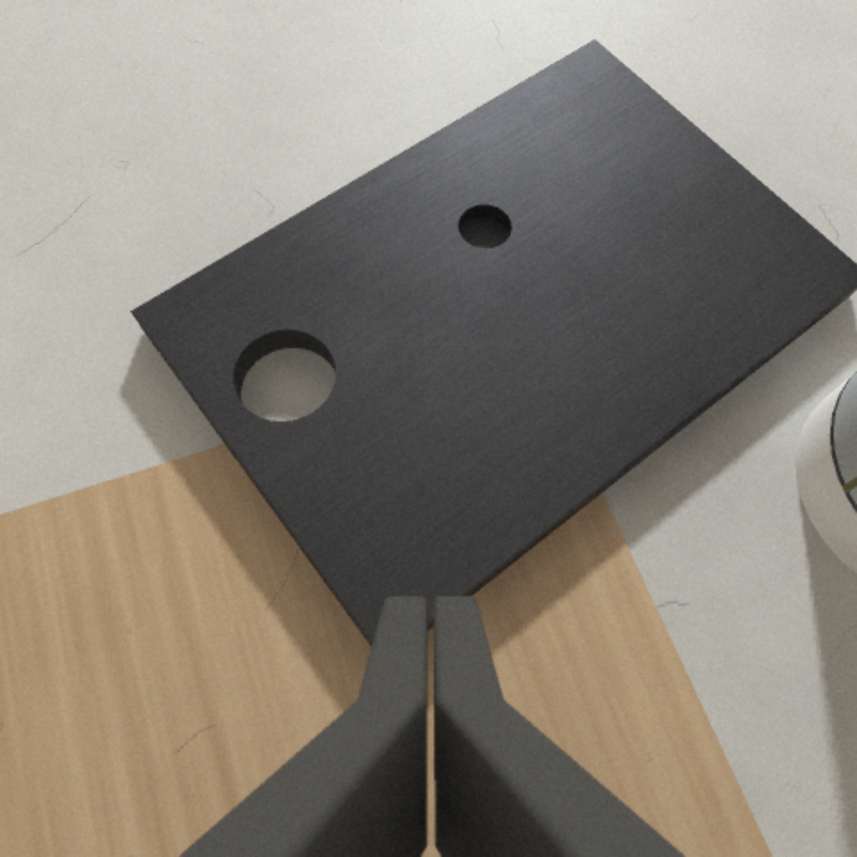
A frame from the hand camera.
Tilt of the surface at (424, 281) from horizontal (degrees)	0
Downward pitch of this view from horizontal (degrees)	67
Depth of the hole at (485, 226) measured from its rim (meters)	0.005
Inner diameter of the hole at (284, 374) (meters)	0.022
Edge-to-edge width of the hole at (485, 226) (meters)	0.013
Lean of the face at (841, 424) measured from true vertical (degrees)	0
